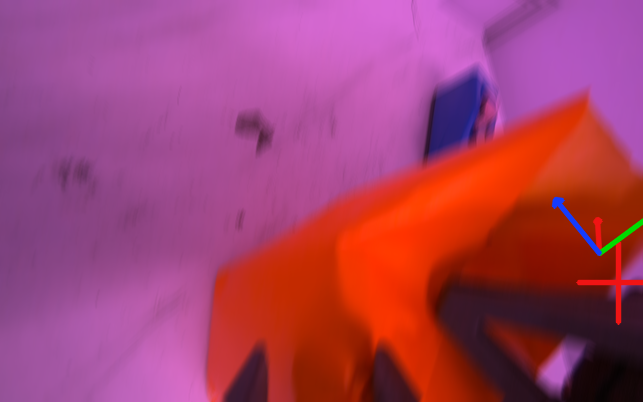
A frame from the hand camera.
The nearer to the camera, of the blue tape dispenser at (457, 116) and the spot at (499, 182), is the spot at (499, 182).
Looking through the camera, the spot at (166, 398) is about 16 centimeters away.
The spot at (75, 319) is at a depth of 15 centimeters.
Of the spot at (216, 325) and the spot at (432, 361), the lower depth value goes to the spot at (432, 361).
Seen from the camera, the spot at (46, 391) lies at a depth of 14 centimeters.
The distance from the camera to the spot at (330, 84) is 30 centimeters.
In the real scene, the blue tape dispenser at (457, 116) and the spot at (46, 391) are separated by 43 centimeters, point to point.
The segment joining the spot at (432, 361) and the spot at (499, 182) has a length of 7 centimeters.
